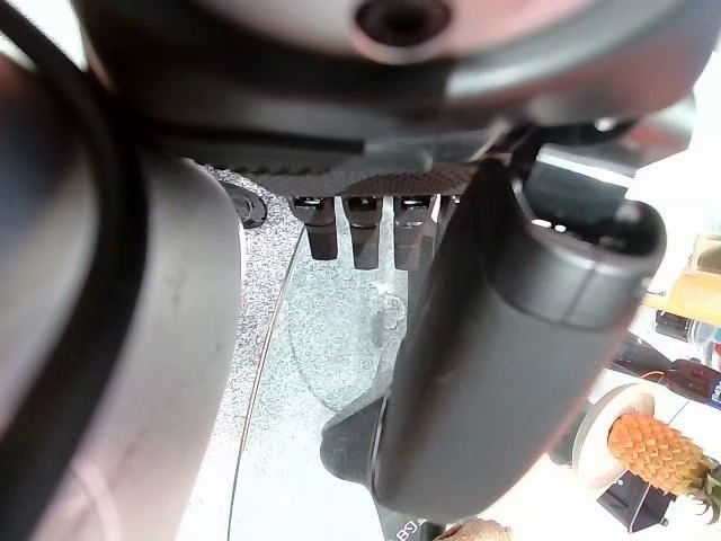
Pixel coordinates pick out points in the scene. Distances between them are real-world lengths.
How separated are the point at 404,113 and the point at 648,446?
67.5 cm

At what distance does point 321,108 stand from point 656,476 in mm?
691

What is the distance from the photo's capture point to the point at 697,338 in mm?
563

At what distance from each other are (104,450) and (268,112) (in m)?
0.065

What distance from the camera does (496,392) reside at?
66 mm

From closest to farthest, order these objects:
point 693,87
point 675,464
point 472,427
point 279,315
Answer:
point 693,87 < point 472,427 < point 675,464 < point 279,315

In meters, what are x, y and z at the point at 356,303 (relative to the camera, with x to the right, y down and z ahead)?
(-0.050, 0.049, 0.796)

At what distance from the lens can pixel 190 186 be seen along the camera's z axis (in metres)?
0.075

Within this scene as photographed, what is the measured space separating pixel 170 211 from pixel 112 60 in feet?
0.090

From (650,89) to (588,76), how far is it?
0.011 metres

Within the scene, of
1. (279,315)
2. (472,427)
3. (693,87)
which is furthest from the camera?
(279,315)

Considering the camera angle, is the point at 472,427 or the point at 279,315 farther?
the point at 279,315

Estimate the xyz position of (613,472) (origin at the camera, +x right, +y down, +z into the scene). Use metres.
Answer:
(0.387, 0.312, 0.564)

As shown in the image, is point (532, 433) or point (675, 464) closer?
point (532, 433)

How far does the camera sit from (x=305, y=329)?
0.766 meters

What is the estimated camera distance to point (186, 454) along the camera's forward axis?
0.077 m

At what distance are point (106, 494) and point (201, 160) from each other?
0.063 m

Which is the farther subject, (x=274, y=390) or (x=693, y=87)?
(x=274, y=390)

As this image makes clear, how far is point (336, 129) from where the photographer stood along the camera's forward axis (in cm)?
5.7

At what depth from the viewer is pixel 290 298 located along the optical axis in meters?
0.733

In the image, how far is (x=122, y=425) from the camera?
0.062 m

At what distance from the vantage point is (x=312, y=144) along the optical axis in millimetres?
60

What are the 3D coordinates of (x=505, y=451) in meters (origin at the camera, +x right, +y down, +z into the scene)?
(0.027, 0.036, 0.073)
